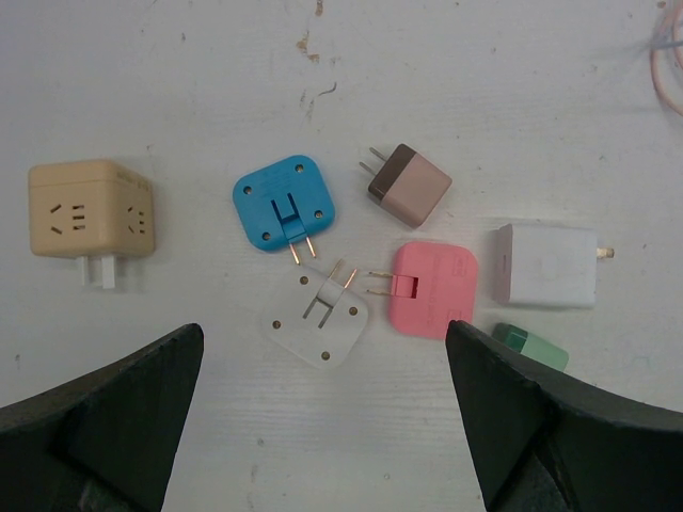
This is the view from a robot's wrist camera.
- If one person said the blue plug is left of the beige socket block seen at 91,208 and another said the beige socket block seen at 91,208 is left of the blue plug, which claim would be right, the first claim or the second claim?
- The second claim.
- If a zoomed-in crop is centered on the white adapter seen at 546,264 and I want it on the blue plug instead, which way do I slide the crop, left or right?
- Left.
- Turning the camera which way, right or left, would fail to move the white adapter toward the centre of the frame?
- Left.
